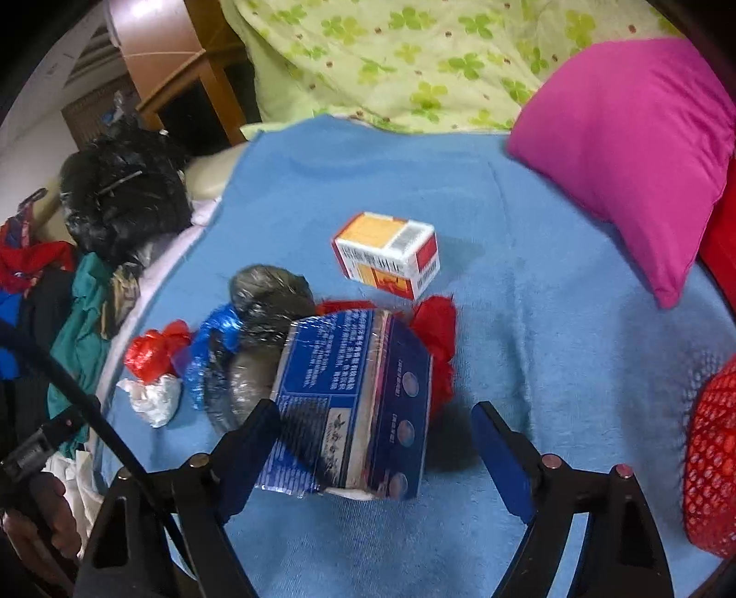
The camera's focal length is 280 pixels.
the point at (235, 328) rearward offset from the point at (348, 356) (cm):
6.0
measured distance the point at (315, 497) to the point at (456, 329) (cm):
15.8
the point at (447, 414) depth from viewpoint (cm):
17.3
